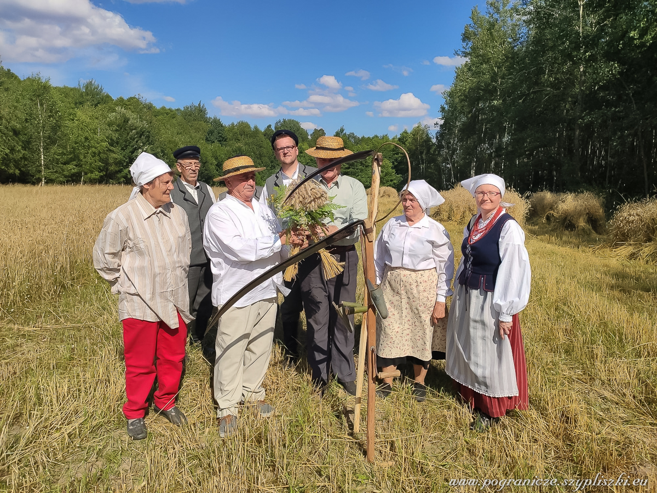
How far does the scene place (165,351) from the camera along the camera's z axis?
110 inches

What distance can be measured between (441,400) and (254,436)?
5.11ft

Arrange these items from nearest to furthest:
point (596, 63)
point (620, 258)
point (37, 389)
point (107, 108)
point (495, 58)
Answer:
1. point (37, 389)
2. point (620, 258)
3. point (596, 63)
4. point (495, 58)
5. point (107, 108)

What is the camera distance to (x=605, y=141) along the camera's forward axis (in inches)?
763

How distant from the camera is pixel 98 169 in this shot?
37031 millimetres

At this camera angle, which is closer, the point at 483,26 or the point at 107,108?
the point at 483,26

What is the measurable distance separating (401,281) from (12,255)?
5.02 meters

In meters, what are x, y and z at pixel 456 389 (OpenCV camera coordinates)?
(1.12, 1.25, 3.21)

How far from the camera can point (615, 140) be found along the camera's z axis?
1471cm

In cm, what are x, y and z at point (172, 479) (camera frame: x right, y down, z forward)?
(-96, 143, 226)

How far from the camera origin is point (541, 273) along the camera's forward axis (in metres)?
6.48

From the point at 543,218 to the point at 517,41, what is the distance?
55.1ft

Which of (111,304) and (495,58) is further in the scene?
(495,58)

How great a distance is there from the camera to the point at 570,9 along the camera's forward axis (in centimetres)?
1725

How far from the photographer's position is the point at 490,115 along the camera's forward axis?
26594 mm

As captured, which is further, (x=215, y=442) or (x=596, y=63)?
(x=596, y=63)

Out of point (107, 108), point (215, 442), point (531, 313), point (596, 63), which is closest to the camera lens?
point (215, 442)

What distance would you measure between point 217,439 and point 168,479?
385 millimetres

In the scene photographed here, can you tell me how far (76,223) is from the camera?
23.7 feet

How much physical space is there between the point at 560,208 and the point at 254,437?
13.9m

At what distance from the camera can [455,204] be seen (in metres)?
15.0

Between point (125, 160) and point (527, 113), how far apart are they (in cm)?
3734

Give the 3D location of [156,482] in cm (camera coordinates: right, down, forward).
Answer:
(-103, 142, 221)
